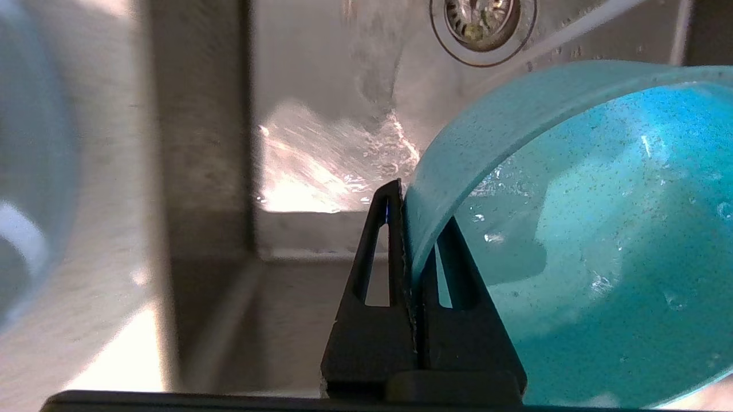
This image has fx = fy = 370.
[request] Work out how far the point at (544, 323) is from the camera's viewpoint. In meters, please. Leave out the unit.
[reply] 0.15
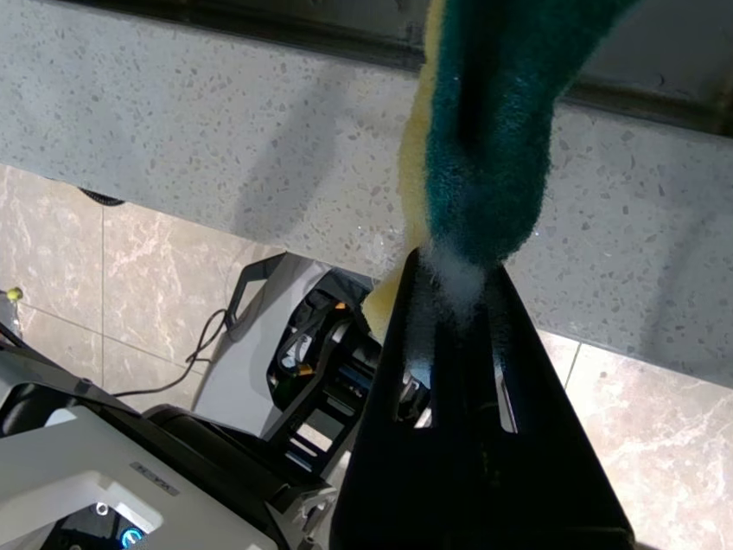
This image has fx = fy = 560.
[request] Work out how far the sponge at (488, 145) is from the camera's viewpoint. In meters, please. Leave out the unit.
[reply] 0.09
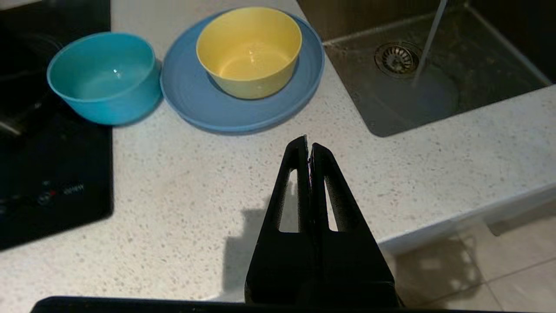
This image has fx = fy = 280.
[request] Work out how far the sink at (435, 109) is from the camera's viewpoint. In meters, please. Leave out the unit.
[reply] 0.58
